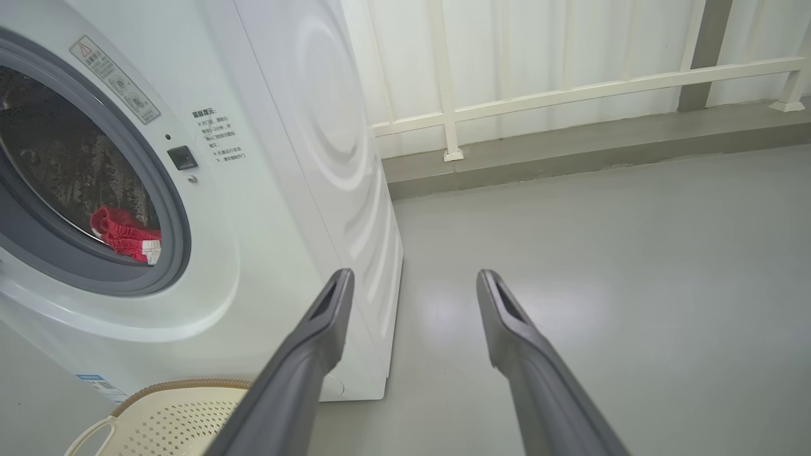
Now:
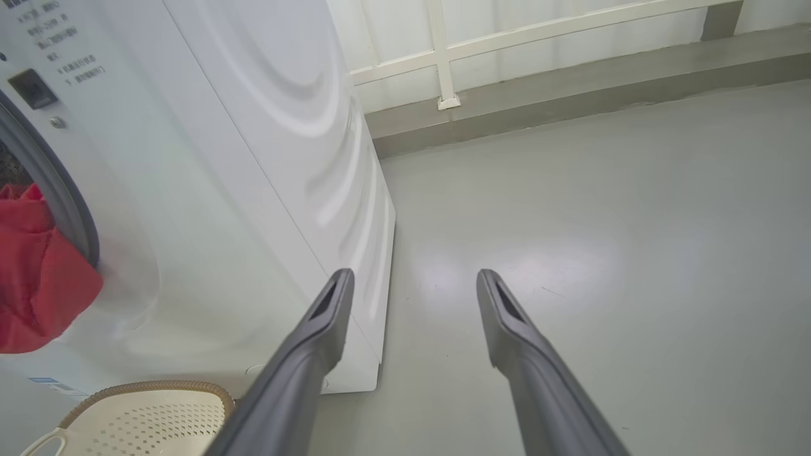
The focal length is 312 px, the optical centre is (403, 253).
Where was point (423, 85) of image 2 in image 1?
[431, 138]
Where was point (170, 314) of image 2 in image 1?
[231, 320]
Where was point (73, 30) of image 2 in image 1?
[232, 133]
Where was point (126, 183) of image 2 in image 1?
[233, 222]
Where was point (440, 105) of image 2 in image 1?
[445, 157]
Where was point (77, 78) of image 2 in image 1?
[225, 159]
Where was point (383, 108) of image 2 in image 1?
[395, 155]
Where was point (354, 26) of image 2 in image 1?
[376, 89]
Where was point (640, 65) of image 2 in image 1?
[621, 132]
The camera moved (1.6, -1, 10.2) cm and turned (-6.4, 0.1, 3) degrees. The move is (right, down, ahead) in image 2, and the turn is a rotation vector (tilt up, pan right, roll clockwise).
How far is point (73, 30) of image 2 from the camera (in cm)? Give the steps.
Match in image 1: (232, 133)
Lens distortion: too large to triangulate
Estimated depth ≈ 14.9 cm
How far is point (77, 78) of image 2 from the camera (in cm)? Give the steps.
Match in image 1: (225, 159)
Lens distortion: too large to triangulate
Estimated depth ≈ 16.6 cm
